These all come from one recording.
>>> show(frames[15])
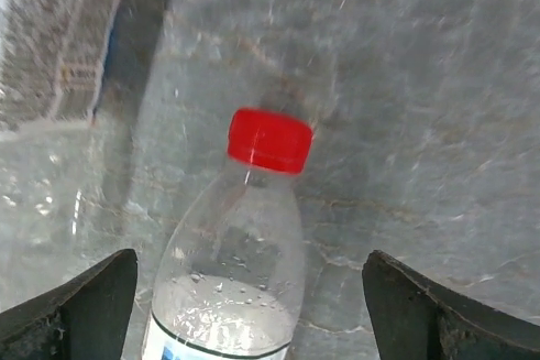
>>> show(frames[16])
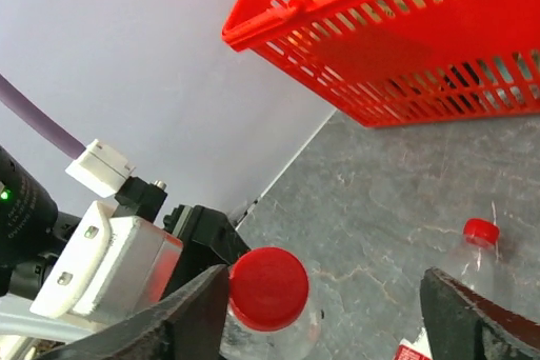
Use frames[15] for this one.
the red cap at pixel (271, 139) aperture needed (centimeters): 2.1
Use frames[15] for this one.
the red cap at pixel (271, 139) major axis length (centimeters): 3.1
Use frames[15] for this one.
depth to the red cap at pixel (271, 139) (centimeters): 15.6
